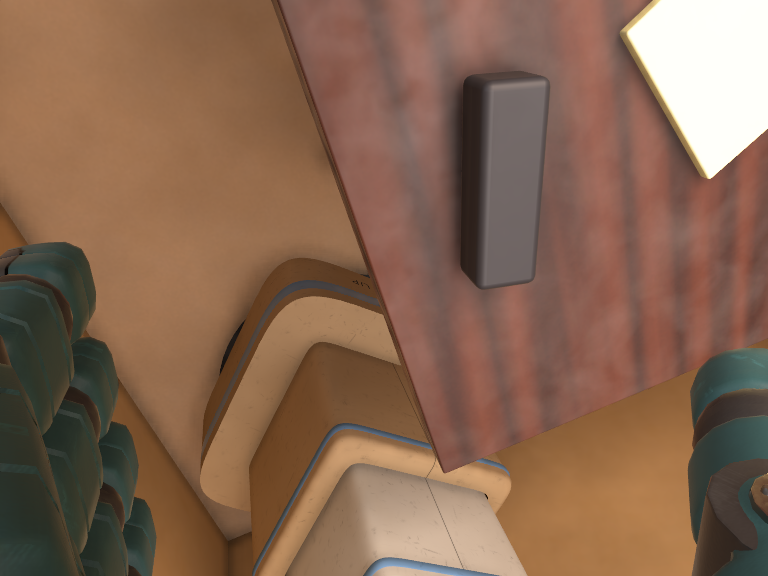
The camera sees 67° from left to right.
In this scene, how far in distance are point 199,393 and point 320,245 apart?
16.82 inches

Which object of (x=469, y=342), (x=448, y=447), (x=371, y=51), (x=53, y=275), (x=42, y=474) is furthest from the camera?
(x=448, y=447)

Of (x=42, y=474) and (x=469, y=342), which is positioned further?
(x=469, y=342)

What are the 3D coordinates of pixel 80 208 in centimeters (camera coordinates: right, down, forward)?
(-54.8, -14.4, 105.2)

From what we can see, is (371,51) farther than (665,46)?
No

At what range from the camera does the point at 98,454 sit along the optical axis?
0.135 metres

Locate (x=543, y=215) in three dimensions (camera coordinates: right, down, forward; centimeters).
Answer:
(11.1, -5.0, 40.5)

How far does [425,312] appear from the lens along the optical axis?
1.365 ft

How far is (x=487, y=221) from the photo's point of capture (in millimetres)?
353

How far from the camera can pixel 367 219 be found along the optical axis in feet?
1.230

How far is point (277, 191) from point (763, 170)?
0.851 metres

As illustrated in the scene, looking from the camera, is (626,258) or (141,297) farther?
(141,297)

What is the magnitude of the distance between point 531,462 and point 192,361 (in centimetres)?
82.6

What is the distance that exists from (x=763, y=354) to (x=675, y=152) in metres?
0.292

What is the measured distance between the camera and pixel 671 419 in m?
1.396

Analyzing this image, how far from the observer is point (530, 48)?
1.156 ft

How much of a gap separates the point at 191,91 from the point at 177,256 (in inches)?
12.28

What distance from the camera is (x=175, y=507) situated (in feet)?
4.086

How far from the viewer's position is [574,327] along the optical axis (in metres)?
0.455

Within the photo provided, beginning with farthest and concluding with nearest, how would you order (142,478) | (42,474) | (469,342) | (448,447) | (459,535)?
(142,478), (459,535), (448,447), (469,342), (42,474)

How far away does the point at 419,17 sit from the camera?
330 millimetres

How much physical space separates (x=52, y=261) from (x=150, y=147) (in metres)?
0.987

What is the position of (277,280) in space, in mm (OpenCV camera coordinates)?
(-205, -14, 1121)
